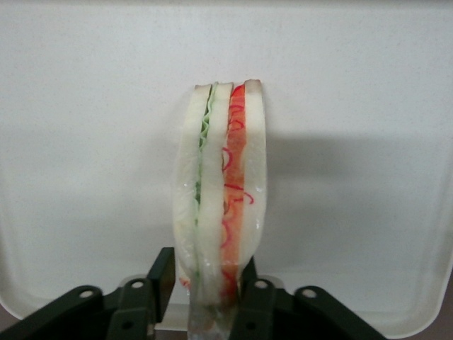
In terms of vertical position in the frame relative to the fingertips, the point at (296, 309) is further down.
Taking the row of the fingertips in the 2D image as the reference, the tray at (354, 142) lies above it.
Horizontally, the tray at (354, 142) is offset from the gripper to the right.
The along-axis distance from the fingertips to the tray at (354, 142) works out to 5 cm.
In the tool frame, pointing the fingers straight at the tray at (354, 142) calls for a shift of 10 cm right and 7 cm up.
